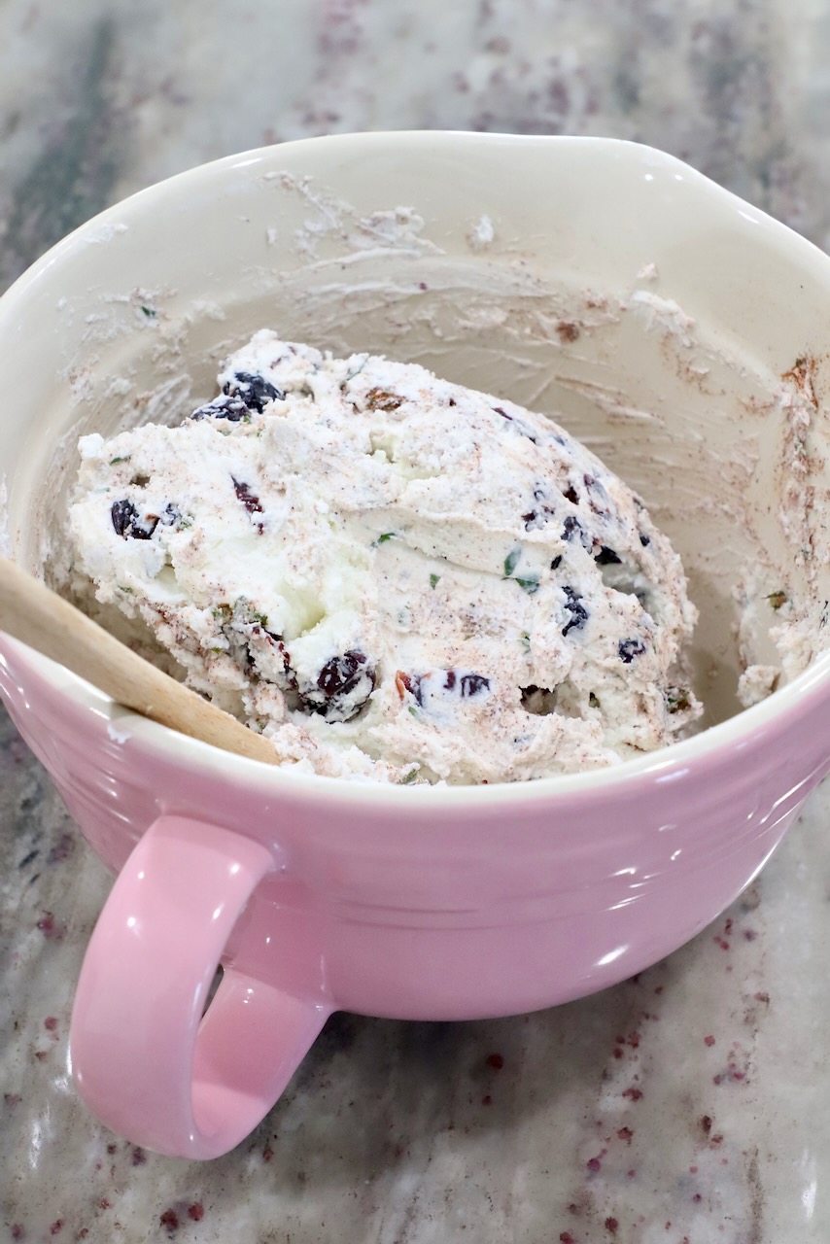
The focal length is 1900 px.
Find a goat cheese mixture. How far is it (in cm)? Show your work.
Position in the image: (394, 573)
Edge pixels: (80, 469), (697, 703)
Size in the image = √((697 - 80)² + (703 - 469)²) = 660 px
True size ≈ 12.3 cm
Distance = focal length · true size / size in the image = 1900 · 12.3 / 660 = 35.4 cm
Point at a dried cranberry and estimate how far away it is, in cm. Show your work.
Position in the image: (341, 687)
Edge pixels: (311, 711), (367, 661)
Size in the image = √((367 - 311)² + (711 - 661)²) = 75 px
True size ≈ 1.4 cm
Distance = focal length · true size / size in the image = 1900 · 1.4 / 75 = 35.5 cm
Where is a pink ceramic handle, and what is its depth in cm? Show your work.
Position in the image: (169, 995)
Edge pixels: (177, 816), (190, 1157)
Size in the image = √((190 - 177)² + (1157 - 816)²) = 341 px
True size ≈ 5.0 cm
Distance = focal length · true size / size in the image = 1900 · 5.0 / 341 = 27.9 cm
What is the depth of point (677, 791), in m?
0.282
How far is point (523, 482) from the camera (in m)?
0.360
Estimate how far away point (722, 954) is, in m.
0.372
